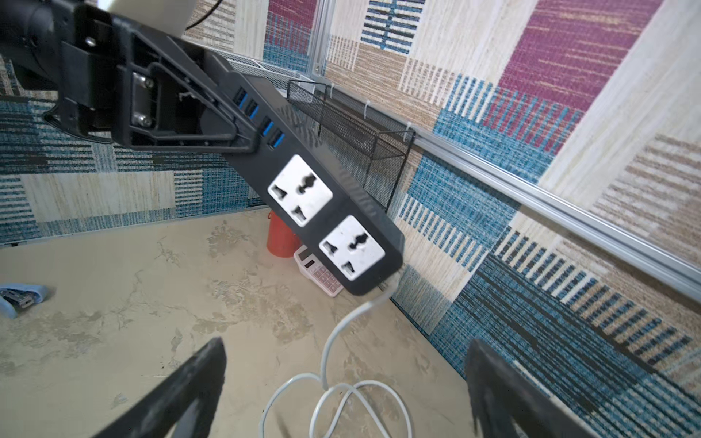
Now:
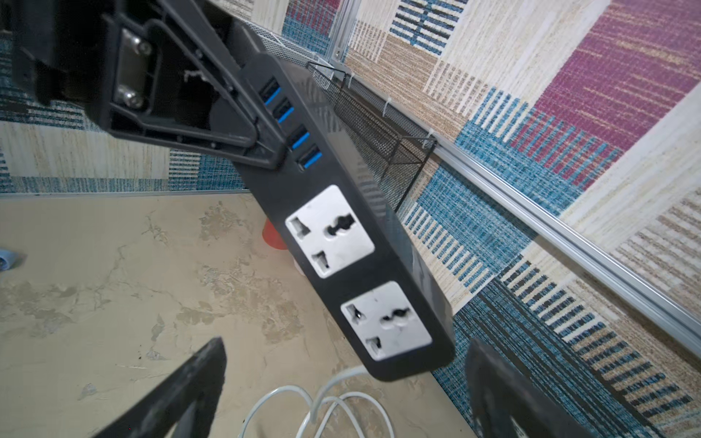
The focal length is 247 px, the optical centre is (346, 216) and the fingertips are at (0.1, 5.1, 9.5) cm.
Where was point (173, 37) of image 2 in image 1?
[168, 72]
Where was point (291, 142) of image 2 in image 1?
[262, 131]
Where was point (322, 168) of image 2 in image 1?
[286, 145]
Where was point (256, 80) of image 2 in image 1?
[229, 92]
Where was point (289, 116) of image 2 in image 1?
[257, 113]
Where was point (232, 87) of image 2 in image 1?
[213, 99]
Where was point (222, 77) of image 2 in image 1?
[206, 93]
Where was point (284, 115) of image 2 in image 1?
[253, 113]
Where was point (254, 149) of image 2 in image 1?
[236, 140]
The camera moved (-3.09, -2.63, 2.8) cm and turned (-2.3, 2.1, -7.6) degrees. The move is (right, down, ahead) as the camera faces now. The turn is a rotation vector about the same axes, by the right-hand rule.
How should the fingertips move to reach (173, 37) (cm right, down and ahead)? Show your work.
Same point in image 1: (168, 72)
Lens distortion: small
Without the rotation = (168, 72) rotated by (2.3, -2.1, 7.6) degrees = (171, 30)
Disparity in y = 30 - 37 = -7 px, too small to triangulate
Depth ≈ 11.4 cm
Right of the camera ≈ -8.0 cm
Down from the camera ≈ -7.7 cm
From the fingertips = (right, down, depth) - fingertips = (-8.0, -7.7, 11.4) - (0.1, 5.1, 9.5) = (-8.1, -12.8, 1.9) cm
Between the fingers? no
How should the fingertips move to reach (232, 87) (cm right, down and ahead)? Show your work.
Same point in image 1: (213, 99)
Lens distortion: small
Without the rotation = (213, 99) rotated by (2.3, -2.1, 7.6) degrees = (216, 66)
Disparity in y = 66 - 87 = -21 px
Pixels from centre = 66 - 216 = -150 px
Depth = (focal length · move down - pixels from centre · move ahead) / disparity = (247 · (-2.63) - (-150) · 2.8) / (-21) = (-649.61 - (-420)) / (-21) = -229.61 / (-21) = 10.9 cm
Right of the camera ≈ -5.1 cm
Down from the camera ≈ -5.4 cm
From the fingertips = (right, down, depth) - fingertips = (-5.1, -5.4, 10.9) - (0.1, 5.1, 9.5) = (-5.2, -10.5, 1.4) cm
Between the fingers? no
